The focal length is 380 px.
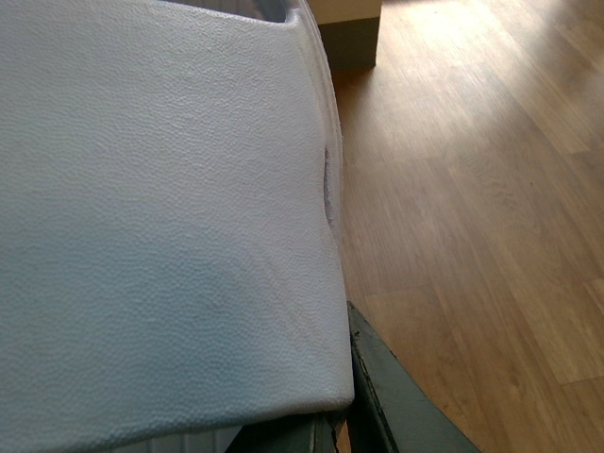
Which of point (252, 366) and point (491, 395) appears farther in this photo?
point (491, 395)

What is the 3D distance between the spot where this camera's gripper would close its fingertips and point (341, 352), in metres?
0.029

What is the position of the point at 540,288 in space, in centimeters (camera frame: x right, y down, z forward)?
(34.8, 8.4, 54.5)

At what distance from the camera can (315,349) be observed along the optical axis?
67 millimetres

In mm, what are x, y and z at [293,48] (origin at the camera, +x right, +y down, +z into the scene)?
(-2, -40, 82)

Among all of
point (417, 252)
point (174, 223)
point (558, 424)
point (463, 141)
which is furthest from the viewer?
point (463, 141)

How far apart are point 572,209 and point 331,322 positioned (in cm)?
71.7

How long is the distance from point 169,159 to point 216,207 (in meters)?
0.011

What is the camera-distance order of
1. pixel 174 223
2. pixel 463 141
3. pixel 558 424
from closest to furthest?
pixel 174 223, pixel 558 424, pixel 463 141

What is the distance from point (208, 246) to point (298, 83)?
4.2 centimetres

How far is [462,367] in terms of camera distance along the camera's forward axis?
0.486 metres

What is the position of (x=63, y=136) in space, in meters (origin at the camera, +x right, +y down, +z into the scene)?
(-0.039, -0.015, 0.060)

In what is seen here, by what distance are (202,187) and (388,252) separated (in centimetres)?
55.4

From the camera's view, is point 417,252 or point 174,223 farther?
point 417,252

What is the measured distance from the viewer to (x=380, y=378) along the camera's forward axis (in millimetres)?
69

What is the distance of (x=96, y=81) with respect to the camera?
64 mm

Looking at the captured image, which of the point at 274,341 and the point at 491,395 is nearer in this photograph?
the point at 274,341

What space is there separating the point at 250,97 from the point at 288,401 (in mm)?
55

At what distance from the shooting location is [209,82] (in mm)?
69

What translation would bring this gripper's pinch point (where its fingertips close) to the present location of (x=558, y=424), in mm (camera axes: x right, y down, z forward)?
(296, 207, 342)

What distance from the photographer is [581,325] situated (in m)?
0.511

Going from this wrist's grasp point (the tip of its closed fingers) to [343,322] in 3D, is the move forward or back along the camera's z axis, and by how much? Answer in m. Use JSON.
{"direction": "back", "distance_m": 0.025}

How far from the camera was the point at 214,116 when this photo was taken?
6.7 centimetres

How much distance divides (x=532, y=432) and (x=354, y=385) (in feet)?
1.623

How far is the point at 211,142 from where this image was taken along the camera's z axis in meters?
0.066

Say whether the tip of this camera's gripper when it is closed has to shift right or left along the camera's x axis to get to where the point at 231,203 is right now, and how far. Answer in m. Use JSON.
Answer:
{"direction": "left", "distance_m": 0.020}

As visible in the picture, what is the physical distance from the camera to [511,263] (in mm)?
571
